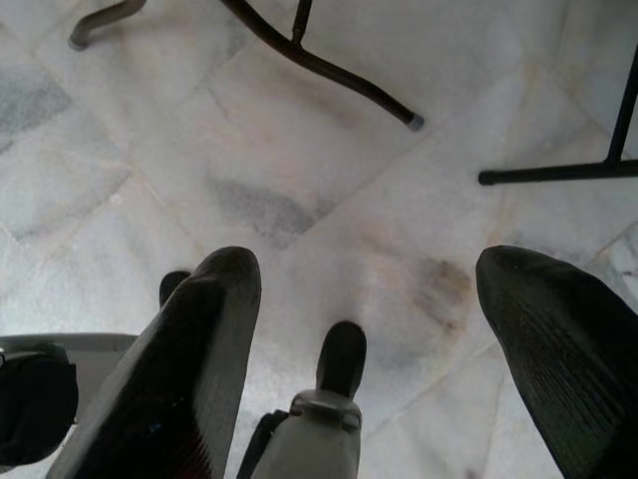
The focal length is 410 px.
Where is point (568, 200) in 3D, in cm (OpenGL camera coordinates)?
(40.4, 5.8, -65.1)

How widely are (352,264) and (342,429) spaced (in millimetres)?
332

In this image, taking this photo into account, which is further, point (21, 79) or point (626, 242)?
point (21, 79)

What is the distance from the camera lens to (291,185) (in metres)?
0.68

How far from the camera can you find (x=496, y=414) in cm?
63.0

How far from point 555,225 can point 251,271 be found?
68.5cm

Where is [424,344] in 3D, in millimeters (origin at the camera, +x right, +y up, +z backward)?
(167, -175, -645)

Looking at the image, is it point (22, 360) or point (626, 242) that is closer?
point (22, 360)

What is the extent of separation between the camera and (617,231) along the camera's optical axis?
25.33 inches

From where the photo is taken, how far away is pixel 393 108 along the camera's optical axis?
2.052 ft

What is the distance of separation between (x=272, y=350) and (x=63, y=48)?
26.33 inches

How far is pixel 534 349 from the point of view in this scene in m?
0.07

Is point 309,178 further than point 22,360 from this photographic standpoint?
Yes

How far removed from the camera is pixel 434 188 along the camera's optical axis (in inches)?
26.16

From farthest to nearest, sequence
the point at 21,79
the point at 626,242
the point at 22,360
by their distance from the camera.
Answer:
the point at 21,79, the point at 626,242, the point at 22,360

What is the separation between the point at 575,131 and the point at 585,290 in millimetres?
722

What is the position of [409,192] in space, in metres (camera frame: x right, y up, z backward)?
(0.148, 0.072, -0.666)

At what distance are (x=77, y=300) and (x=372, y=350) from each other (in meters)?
0.51

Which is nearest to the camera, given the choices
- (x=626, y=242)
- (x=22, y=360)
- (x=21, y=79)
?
(x=22, y=360)

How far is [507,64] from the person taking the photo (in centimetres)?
67.4

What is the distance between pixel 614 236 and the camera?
64.3cm

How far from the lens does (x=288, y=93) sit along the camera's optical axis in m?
0.69

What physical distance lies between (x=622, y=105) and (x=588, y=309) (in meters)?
0.56
